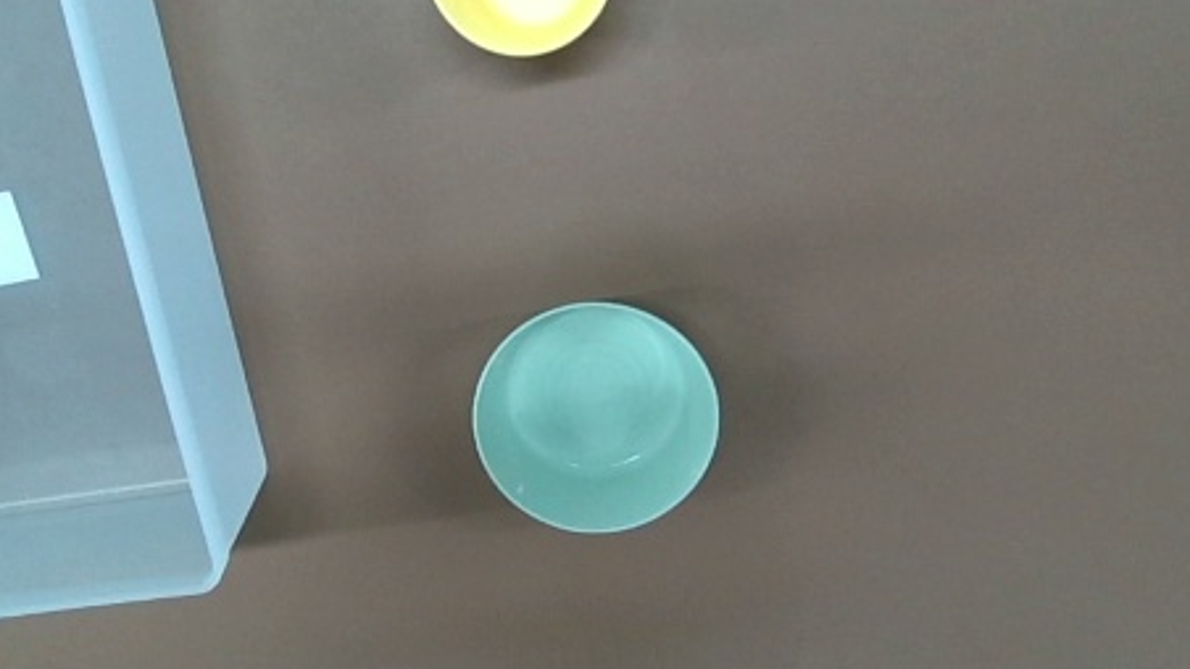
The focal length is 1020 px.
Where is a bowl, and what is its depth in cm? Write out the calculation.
Position in the image: (596, 414)
Opposite edges: (475, 418), (717, 418)
Apparent size = 717 − 475 = 242 px
True size ≈ 12.3 cm
Depth = focal length × true size / apparent size = 1020 × 12.3 / 242 = 51.8 cm
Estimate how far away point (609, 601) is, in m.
0.573
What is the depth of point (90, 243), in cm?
51.5
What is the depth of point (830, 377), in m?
0.538
